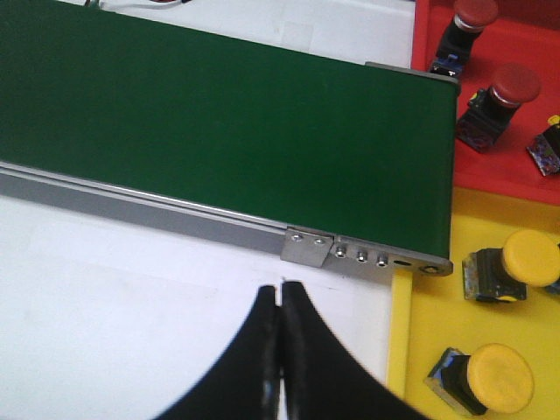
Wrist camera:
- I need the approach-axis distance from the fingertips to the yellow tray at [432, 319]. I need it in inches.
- 7.3 in
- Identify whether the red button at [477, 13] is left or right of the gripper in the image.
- right
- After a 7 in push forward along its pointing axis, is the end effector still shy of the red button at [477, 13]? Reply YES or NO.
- YES
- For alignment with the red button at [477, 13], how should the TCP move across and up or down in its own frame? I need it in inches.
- right by 6.6 in, up by 3.5 in
